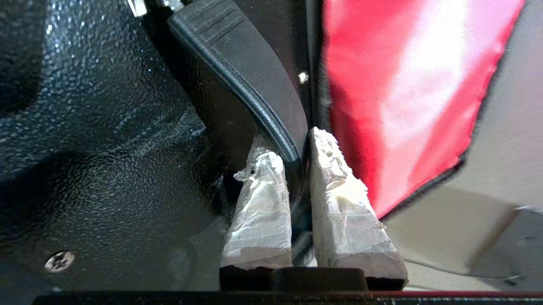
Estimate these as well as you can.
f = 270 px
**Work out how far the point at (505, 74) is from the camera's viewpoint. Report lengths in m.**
0.234 m

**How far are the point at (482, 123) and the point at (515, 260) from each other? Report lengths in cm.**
20.6 cm

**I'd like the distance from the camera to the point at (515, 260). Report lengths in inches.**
13.4 in

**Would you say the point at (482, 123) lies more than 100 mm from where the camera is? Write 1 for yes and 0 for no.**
1

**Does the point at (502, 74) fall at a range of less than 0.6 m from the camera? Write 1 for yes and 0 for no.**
1

